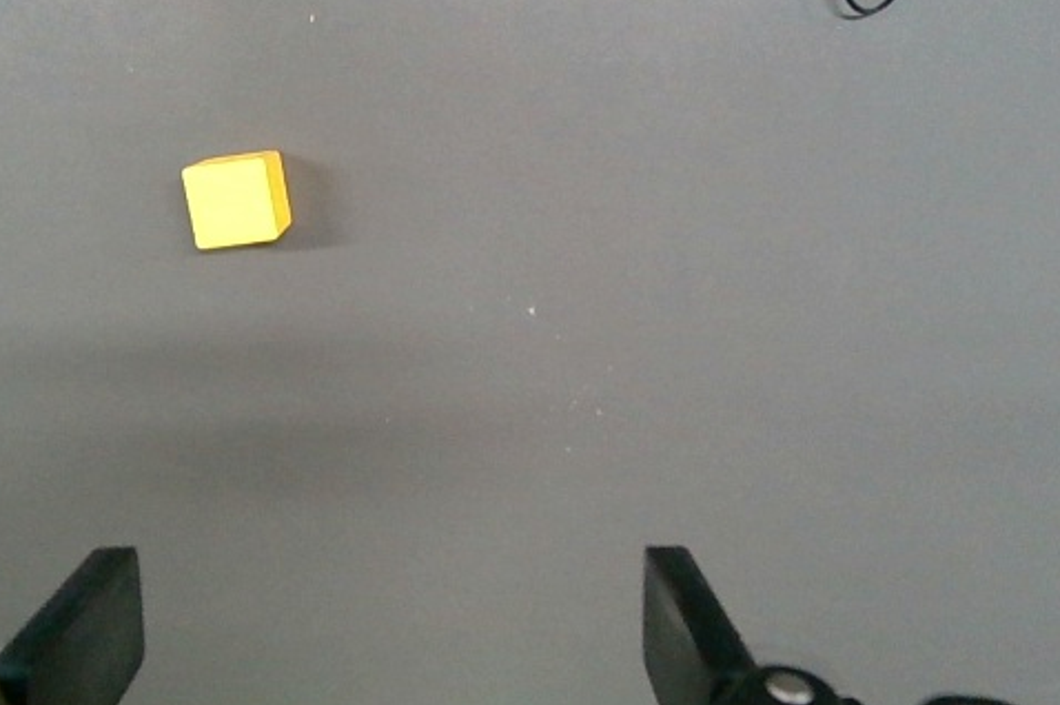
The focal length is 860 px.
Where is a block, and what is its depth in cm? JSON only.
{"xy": [236, 193], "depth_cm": 50.9}
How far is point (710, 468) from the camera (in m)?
0.594
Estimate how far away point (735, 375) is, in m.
0.579
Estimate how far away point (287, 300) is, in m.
0.577
